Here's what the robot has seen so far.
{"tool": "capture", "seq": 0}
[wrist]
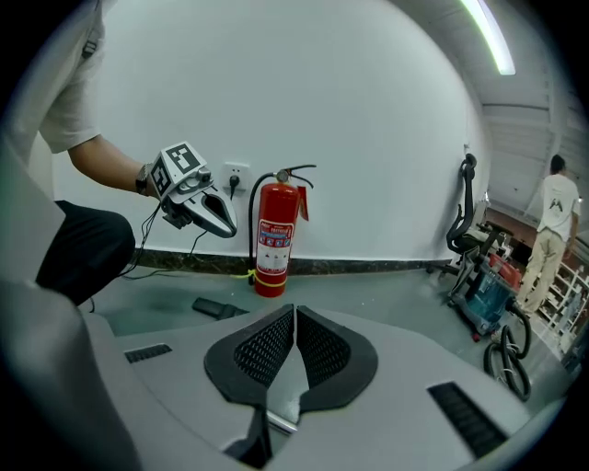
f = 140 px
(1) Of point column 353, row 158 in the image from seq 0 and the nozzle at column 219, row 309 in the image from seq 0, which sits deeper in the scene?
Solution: point column 353, row 158 in the image from seq 0
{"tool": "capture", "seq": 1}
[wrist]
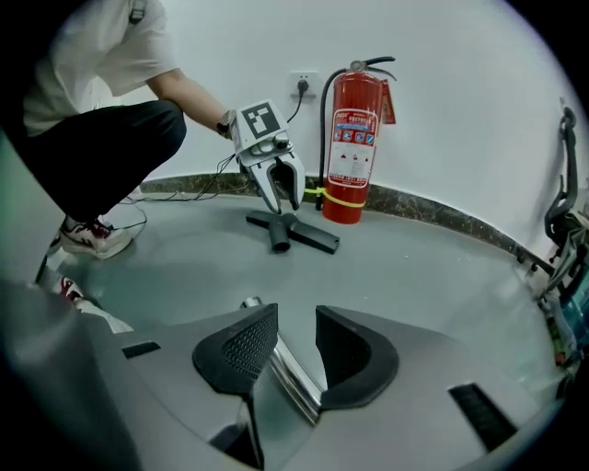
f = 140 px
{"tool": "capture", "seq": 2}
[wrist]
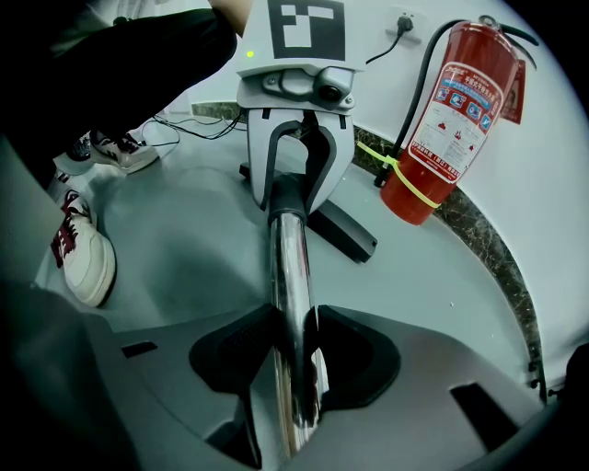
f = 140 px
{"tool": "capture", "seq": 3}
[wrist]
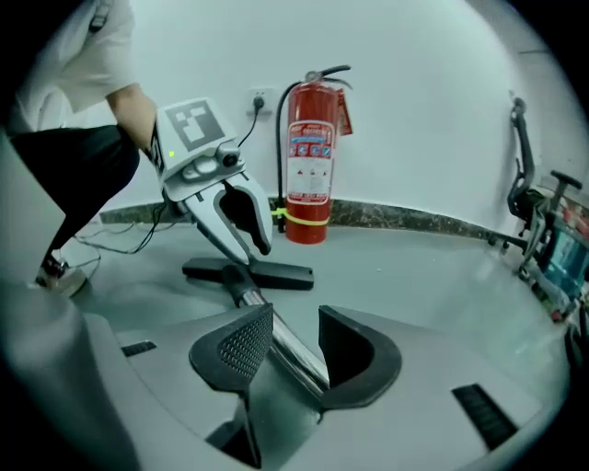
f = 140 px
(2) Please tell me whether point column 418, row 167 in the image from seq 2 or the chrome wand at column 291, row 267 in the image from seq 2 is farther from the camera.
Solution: point column 418, row 167 in the image from seq 2
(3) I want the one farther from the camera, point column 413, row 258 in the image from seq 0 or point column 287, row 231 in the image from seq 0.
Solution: point column 413, row 258 in the image from seq 0
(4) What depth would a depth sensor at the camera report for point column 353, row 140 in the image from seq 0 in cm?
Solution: 48.4
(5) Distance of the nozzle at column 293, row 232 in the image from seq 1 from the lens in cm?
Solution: 32.5
